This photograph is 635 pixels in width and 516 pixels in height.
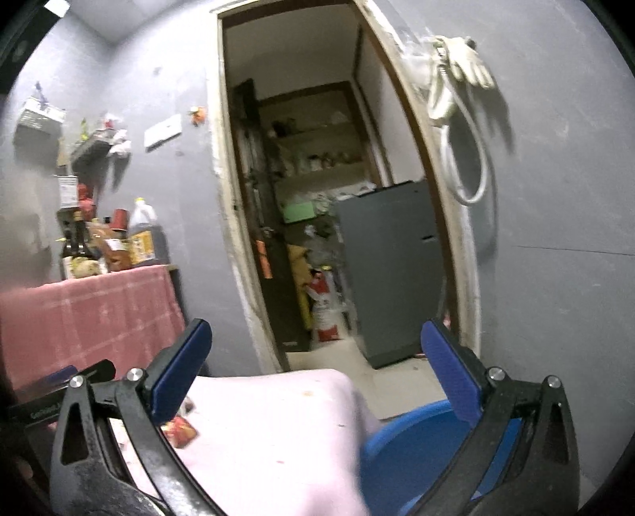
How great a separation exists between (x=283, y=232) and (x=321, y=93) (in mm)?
1366

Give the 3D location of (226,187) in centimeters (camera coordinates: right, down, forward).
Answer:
(-27.6, -20.7, 73.0)

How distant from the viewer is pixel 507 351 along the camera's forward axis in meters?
0.609

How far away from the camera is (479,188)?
65.0 cm

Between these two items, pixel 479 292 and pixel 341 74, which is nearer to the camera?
pixel 479 292

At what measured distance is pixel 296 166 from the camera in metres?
1.998

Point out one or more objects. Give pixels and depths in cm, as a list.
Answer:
- blue basin (413,449): 27.7 cm
- red wrapper (181,431): 20.4 cm

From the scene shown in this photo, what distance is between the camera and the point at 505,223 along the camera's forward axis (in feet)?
1.910

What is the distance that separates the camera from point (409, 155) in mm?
1291

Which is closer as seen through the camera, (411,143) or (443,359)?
(443,359)

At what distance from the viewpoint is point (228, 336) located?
2.448 ft

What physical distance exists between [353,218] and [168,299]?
0.809 meters

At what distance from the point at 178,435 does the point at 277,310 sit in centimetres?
136.2

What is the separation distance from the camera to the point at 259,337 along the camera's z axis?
75.0 cm

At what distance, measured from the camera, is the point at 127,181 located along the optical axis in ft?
2.419

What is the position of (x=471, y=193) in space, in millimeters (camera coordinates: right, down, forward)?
(514, -192, 655)

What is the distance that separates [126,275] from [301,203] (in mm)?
1621

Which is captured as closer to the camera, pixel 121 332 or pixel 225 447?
pixel 225 447
